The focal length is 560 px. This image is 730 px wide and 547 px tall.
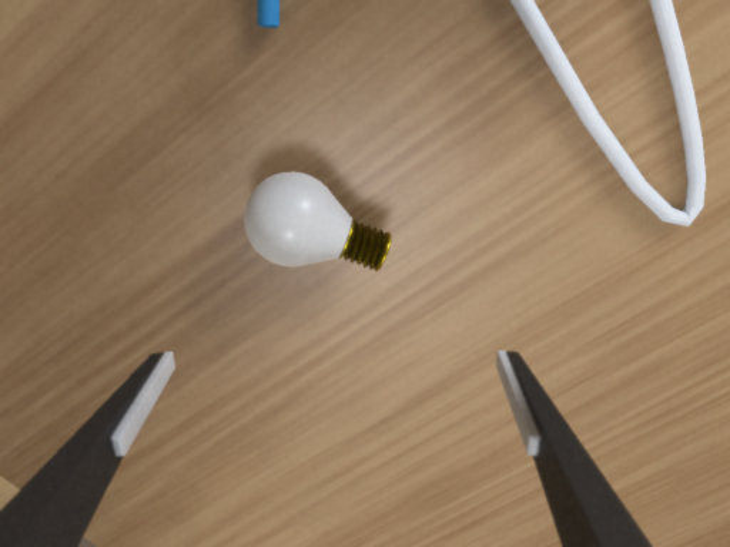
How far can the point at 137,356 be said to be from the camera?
0.870 feet

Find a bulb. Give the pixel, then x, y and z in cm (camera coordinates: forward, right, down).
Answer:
(308, 225), at (20.2, -2.0, -1.7)

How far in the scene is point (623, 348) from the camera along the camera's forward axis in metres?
0.266

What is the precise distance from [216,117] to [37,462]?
20.8cm

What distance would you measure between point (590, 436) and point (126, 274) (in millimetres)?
240

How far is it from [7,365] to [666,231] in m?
0.306

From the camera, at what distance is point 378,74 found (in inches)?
8.37

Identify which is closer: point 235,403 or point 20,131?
point 20,131

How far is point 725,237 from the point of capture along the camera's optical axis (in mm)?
243

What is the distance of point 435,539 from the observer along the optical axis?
12.59 inches

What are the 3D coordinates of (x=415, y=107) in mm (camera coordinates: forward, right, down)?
(218, 20, -64)

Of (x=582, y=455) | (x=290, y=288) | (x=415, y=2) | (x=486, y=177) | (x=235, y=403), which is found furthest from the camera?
(x=235, y=403)

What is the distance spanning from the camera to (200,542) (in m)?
0.319

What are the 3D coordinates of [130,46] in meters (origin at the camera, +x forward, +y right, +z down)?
(0.207, -0.087, -0.084)

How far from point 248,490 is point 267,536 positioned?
3.6 cm

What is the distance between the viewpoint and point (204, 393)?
0.901 ft

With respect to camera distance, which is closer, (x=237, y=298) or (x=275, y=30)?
(x=275, y=30)

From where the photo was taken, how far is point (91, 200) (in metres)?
0.232
